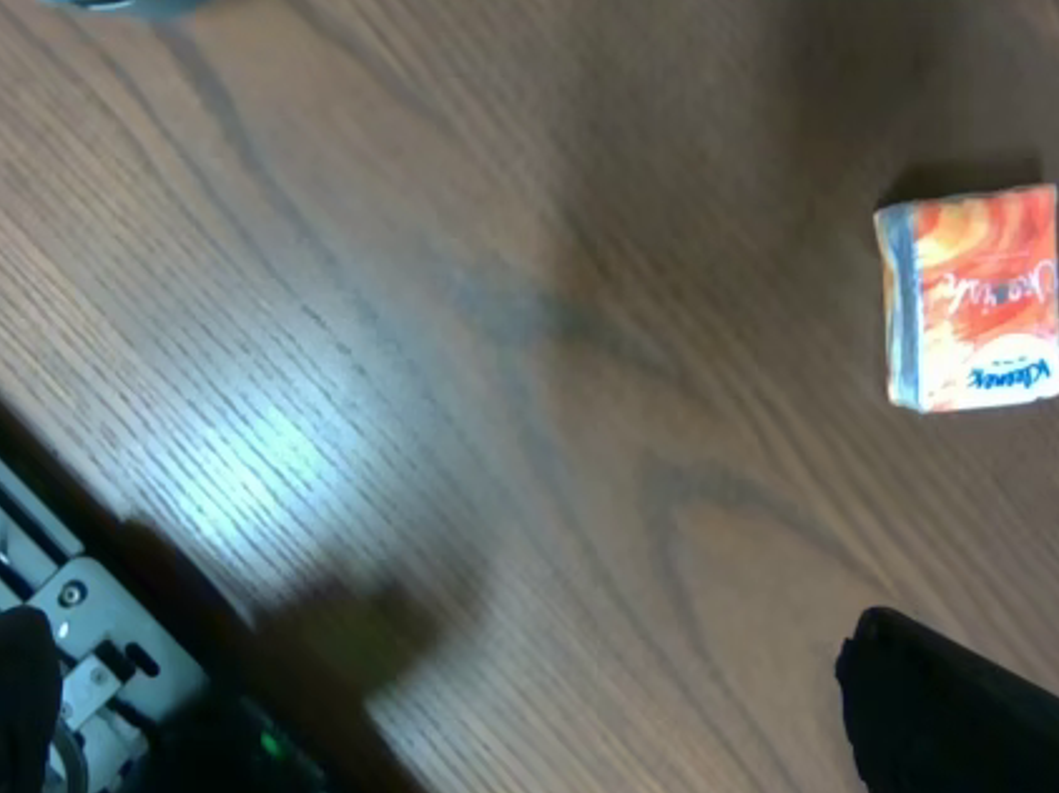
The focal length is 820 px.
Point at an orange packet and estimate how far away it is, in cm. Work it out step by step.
Pixel: (969, 244)
Opposite edges: (963, 198), (983, 406)
Size in pixels = sqrt((983 - 963)^2 + (406 - 198)^2) = 209 px
Real size ≈ 7.1 cm
Distance = focal length * real size / size in pixels = 820 * 7.1 / 209 = 27.9 cm
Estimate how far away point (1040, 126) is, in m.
0.297
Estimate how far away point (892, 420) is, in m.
0.307
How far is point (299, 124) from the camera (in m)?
0.310
